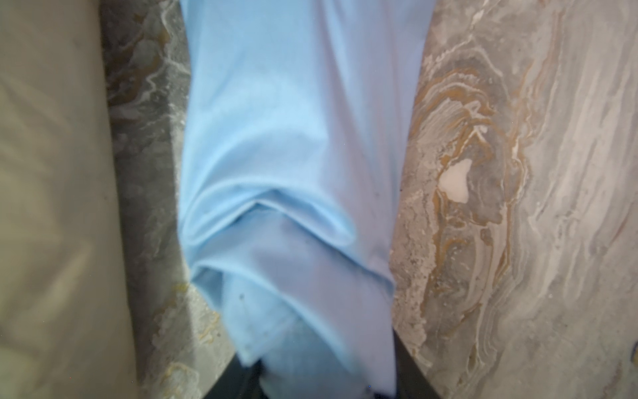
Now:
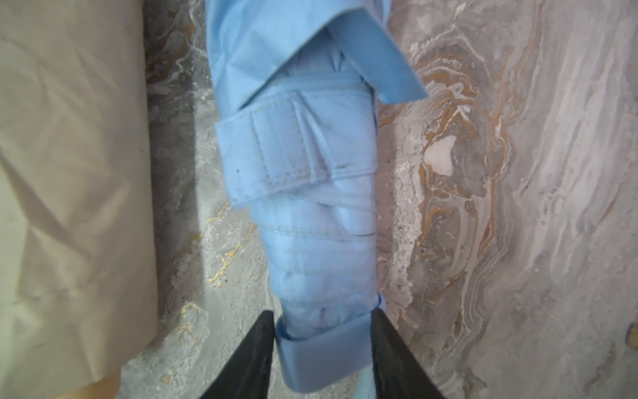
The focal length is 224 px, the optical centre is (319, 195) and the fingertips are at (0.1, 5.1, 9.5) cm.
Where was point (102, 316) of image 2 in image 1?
out of view
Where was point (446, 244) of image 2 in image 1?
[461, 276]
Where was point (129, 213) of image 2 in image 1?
[92, 281]
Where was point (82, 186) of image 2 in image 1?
[23, 262]
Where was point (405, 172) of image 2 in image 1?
[418, 201]
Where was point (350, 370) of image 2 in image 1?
out of view
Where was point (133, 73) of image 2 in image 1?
[88, 100]
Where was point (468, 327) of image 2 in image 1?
[482, 360]
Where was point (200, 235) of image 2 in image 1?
[186, 285]
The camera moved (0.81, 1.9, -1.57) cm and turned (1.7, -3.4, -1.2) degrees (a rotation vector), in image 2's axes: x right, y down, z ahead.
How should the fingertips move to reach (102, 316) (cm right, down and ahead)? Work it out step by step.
In image 1: out of view, so can't triangulate
Estimated depth ≈ 7.9 cm
Right of the camera ≈ -7.6 cm
Down from the camera ≈ 4.0 cm
Offset = (right, down, depth) - fingertips = (-7.6, 4.0, 7.9) - (0.1, 5.1, 9.5) = (-7.7, -1.1, -1.6) cm
Between the fingers? no
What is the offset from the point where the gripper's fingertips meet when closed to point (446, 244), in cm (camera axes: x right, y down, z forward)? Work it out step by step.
In image 1: (461, 276)
Lens distortion: small
Corrected for the turn = (461, 276) rotated by (-1.7, 3.4, 1.2) degrees = (480, 290)
Shift in y = 290 - 244 = 46 px
Pixels from centre = 290 - 195 = 95 px
Depth = (focal length × move down - pixels from centre × move ahead) / shift = (224 × 1.9 - 95 × (-1.57)) / 46 = (425.6 - (-149.15)) / 46 = 574.75 / 46 = 12.5 cm
Right of the camera ≈ 7.1 cm
Down from the camera ≈ 2.5 cm
Offset = (right, down, depth) - fingertips = (7.1, 2.5, 12.5) - (0.1, 5.1, 9.5) = (7.0, -2.6, 3.0) cm
Between the fingers? no
